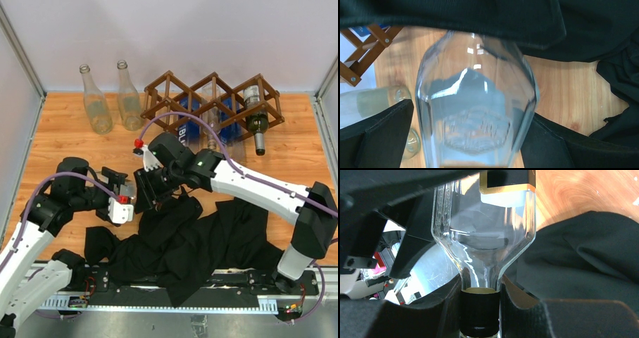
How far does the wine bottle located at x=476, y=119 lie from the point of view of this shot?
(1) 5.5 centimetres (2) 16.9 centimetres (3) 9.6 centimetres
3
